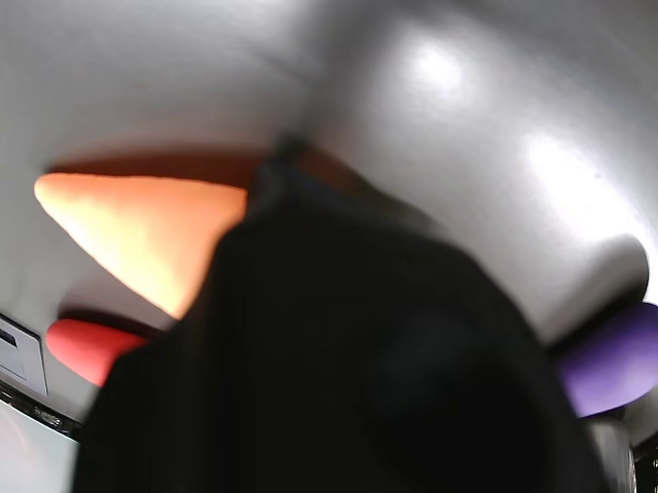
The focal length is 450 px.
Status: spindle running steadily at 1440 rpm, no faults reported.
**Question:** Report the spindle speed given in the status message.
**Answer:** The spindle speed is 1440 rpm.

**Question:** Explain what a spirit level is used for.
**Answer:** A spirit level is used to check whether a surface is perfectly horizontal or vertical.

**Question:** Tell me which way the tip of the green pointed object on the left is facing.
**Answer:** It's orange, not green; tip faces left

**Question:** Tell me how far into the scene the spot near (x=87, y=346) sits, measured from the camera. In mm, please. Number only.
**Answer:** 192

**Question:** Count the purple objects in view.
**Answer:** There is one purple object in view.

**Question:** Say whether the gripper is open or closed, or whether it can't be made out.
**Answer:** Can't be made out

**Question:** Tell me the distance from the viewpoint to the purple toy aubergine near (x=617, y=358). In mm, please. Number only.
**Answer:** 139

